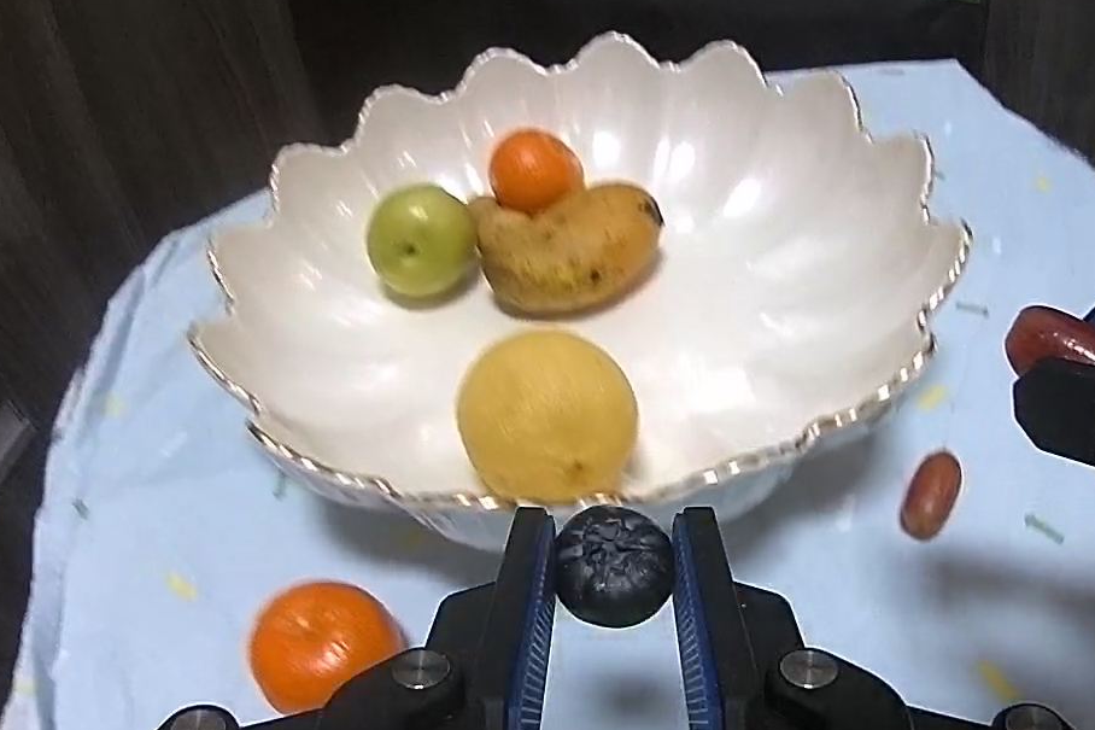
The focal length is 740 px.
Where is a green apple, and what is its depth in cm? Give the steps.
Position in the image: (419, 238)
Edge pixels: (409, 186), (433, 303)
Span in pixels = √((433 − 409)² + (303 − 186)²) = 119 px
Actual span ≈ 5.1 cm
Distance = focal length × actual span ÷ span in pixels = 740 × 5.1 ÷ 119 = 31.7 cm
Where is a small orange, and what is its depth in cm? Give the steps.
Position in the image: (536, 169)
Edge pixels: (491, 192), (569, 147)
Span in pixels = √((569 − 491)² + (192 − 147)²) = 90 px
Actual span ≈ 4.2 cm
Distance = focal length × actual span ÷ span in pixels = 740 × 4.2 ÷ 90 = 34.5 cm
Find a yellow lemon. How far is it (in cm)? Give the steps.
Position in the image: (545, 414)
Edge pixels: (455, 416), (638, 416)
Span in pixels = 638 − 455 = 183 px
Actual span ≈ 5.4 cm
Distance = focal length × actual span ÷ span in pixels = 740 × 5.4 ÷ 183 = 21.8 cm
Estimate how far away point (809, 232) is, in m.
0.315
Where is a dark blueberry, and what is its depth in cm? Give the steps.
Position in the image: (614, 565)
Edge pixels: (615, 506), (615, 628)
Span in pixels = 628 − 506 = 122 px
Actual span ≈ 2.0 cm
Distance = focal length × actual span ÷ span in pixels = 740 × 2.0 ÷ 122 = 12.1 cm
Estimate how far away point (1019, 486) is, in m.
0.228
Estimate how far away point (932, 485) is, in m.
0.221
